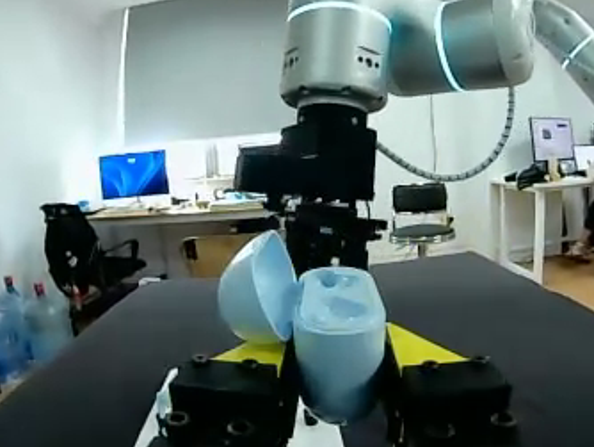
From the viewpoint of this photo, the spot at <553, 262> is 2535 millimeters away.
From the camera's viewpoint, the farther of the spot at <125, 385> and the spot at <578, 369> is the spot at <125, 385>.
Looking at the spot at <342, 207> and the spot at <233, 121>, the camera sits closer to the spot at <342, 207>.
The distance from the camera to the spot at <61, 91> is 2350 millimeters.
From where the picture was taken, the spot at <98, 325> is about 495 millimeters away.
